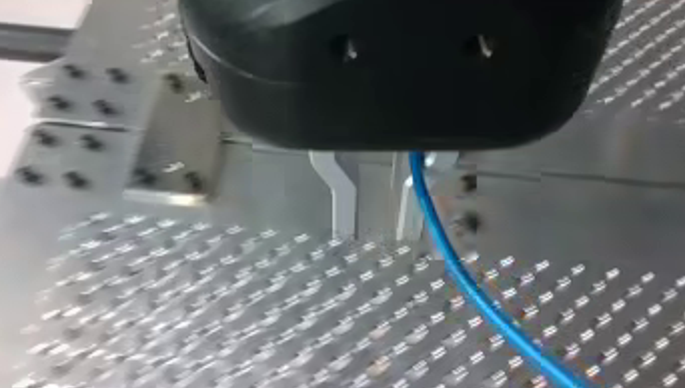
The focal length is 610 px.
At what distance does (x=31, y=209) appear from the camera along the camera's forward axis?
0.360 m

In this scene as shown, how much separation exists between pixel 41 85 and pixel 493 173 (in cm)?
32.7

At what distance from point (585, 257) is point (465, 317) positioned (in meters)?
0.084

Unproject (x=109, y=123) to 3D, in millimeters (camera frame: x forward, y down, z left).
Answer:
(399, -47, 154)

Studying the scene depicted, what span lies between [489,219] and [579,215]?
2.20 inches

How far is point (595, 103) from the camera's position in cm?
42.9

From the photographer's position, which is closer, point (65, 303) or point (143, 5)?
point (65, 303)

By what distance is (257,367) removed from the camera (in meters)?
0.314

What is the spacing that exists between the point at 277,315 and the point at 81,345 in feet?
0.338

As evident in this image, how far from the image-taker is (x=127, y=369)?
310 mm

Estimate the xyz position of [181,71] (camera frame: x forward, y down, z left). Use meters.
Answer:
(0.428, -0.087, 0.114)

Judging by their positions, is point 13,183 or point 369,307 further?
point 13,183

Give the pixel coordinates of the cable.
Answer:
(483, 305)

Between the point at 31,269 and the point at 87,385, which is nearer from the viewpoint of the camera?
the point at 87,385

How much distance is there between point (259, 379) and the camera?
12.21 inches

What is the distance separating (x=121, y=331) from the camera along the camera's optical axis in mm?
321

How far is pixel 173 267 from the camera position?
0.343 metres

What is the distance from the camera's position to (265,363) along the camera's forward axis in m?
0.315
